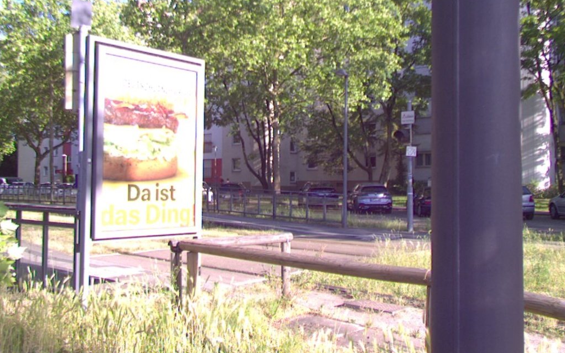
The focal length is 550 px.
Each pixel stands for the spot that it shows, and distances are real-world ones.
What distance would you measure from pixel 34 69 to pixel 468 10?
3498cm

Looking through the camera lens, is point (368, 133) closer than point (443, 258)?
No

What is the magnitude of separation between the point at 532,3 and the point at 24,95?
36.4 metres

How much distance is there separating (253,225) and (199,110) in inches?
429

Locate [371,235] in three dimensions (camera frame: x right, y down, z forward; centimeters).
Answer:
(237, 153, 1476)

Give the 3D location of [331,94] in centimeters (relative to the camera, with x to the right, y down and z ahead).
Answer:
(298, -488, 3383)

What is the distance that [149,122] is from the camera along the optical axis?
19.0 feet

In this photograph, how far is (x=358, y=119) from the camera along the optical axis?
46.7 metres

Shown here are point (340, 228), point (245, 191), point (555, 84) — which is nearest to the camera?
point (340, 228)

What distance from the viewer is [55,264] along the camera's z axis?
910cm

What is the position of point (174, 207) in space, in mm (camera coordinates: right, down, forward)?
(-1180, 333, 5997)

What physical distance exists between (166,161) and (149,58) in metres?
1.07

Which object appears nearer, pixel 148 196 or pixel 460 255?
pixel 148 196

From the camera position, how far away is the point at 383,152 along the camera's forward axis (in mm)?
43321

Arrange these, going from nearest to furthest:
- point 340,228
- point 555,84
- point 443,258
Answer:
point 443,258 < point 340,228 < point 555,84

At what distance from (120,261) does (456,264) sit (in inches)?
221

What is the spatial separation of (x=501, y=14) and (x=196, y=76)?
4.73m

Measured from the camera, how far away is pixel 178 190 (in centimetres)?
603

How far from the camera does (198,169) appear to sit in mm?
6210

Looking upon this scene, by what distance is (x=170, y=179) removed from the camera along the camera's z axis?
5922 millimetres

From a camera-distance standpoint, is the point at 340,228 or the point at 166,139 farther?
the point at 340,228

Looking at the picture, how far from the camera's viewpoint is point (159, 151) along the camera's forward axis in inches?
229

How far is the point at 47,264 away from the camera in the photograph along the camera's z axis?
8991 millimetres
